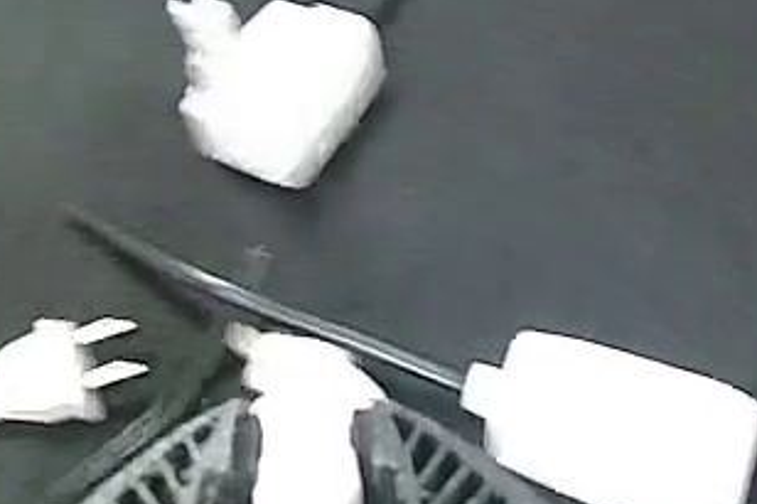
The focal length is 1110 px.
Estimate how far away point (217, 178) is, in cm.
30.4
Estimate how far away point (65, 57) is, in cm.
33.6
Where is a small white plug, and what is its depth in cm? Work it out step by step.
Position in the image: (40, 379)
Edges: (26, 336), (34, 422)
Apparent size = sqrt((34 - 26)^2 + (422 - 336)^2) = 86 px
Real size ≈ 2.1 cm
Depth = focal length * real size / apparent size = 1110 * 2.1 / 86 = 27.1 cm
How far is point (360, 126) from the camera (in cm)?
30.7
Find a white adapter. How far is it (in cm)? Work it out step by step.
Position in the image: (286, 79)
Edges: (188, 89), (372, 99)
Apparent size = sqrt((372 - 188)^2 + (99 - 89)^2) = 184 px
Real size ≈ 4.9 cm
Depth = focal length * real size / apparent size = 1110 * 4.9 / 184 = 29.6 cm
